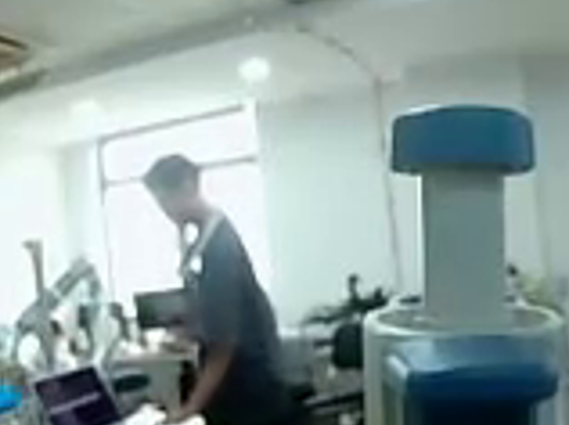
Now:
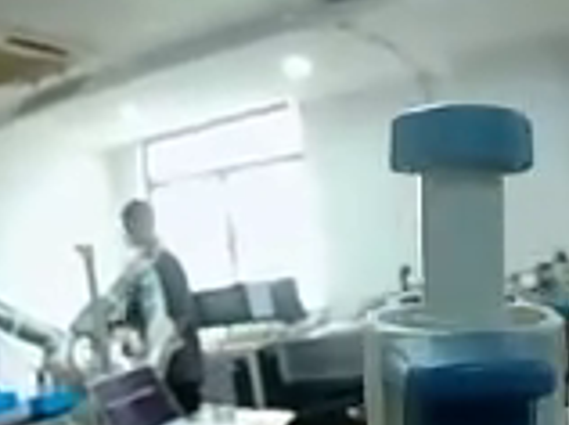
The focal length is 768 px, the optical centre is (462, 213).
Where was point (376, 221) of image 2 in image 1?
[328, 227]
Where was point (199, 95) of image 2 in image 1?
[156, 94]
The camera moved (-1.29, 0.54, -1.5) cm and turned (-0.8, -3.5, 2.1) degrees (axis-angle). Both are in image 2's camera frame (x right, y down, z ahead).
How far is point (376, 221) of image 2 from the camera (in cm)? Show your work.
Match in image 1: (328, 227)
Lens distortion: small
Corrected for the turn = (328, 227) rotated by (0.8, 3.5, -2.1) degrees = (376, 220)
Disparity in y = 220 - 221 = -1 px, too small to triangulate
Estimated depth ≈ 563.7 cm
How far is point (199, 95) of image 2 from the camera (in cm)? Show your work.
Match in image 1: (156, 94)
Lens distortion: too large to triangulate
Estimated depth ≈ 510.9 cm
